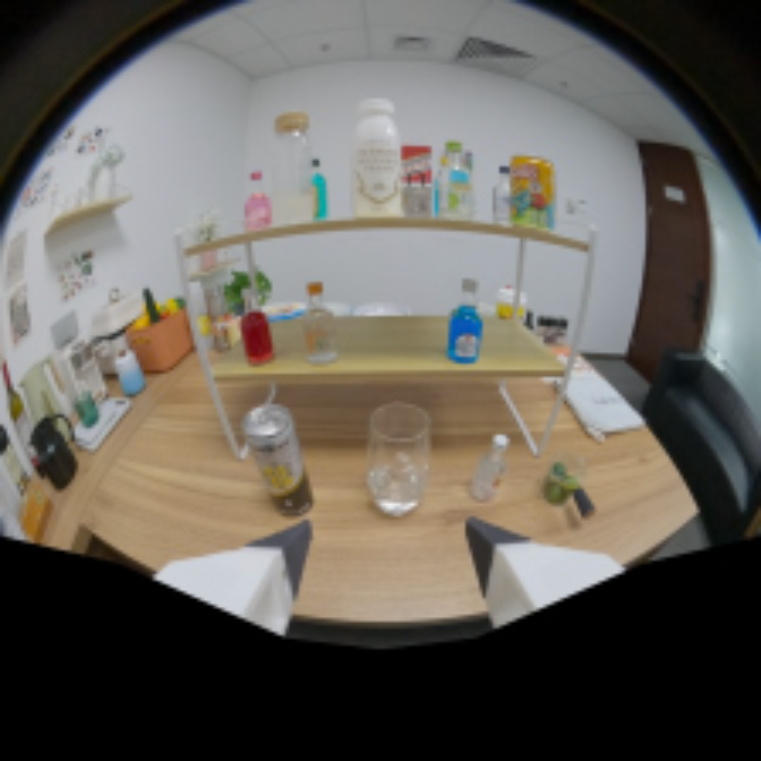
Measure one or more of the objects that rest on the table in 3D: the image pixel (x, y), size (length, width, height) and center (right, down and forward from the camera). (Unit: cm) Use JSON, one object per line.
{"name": "metal shaker can", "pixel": [270, 433], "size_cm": [5.1, 4.9, 14.5], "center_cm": [-11.2, 10.6, 32.0]}
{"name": "clear drinking glass", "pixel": [399, 446], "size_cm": [6.9, 6.7, 13.5], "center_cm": [1.9, 10.1, 33.4]}
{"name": "clear drinking glass", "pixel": [565, 473], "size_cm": [6.5, 4.9, 5.7], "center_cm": [25.0, 13.9, 33.8]}

